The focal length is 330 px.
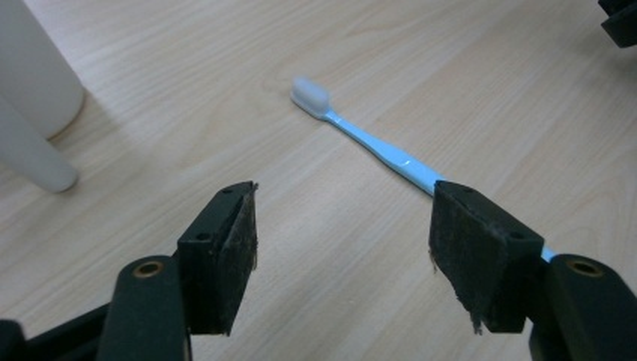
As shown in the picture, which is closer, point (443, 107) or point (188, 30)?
point (443, 107)

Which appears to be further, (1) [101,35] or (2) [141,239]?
(1) [101,35]

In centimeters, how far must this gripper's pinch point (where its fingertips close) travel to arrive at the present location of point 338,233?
5.6

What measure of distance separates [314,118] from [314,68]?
1.94 inches

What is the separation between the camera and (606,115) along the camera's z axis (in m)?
0.222

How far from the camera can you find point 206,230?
0.070 metres

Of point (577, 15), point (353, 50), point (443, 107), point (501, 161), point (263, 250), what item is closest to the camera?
point (263, 250)

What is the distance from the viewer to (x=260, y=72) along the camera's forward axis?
0.228m

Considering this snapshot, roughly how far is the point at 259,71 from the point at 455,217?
18.4 cm

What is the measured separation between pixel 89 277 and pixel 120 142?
0.261 feet

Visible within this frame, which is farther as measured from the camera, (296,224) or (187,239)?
(296,224)

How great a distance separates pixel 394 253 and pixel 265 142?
0.097m

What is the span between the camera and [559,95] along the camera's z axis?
231mm

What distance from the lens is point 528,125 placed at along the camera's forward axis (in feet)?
0.699

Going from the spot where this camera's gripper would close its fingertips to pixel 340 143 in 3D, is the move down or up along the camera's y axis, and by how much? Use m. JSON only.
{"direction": "up", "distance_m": 0.028}

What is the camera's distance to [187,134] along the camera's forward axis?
0.195 meters

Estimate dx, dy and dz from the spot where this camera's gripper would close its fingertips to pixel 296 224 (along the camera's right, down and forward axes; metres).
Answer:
(-0.021, 0.016, 0.054)

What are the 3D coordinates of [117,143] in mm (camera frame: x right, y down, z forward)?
(-116, -21, 189)

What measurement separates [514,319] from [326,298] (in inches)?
3.51

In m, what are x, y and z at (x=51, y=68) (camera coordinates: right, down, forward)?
(-0.142, -0.060, 0.173)

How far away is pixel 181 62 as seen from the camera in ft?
0.752

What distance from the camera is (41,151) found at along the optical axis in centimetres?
14.6

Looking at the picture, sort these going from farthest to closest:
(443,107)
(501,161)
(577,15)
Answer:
(577,15) → (443,107) → (501,161)

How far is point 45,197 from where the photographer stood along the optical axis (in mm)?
169

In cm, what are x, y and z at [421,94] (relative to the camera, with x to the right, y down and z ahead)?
(7.2, -5.9, 22.4)

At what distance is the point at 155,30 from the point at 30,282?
0.189 m

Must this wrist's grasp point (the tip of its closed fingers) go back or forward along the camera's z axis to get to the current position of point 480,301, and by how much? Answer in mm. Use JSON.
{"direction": "back", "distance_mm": 37}
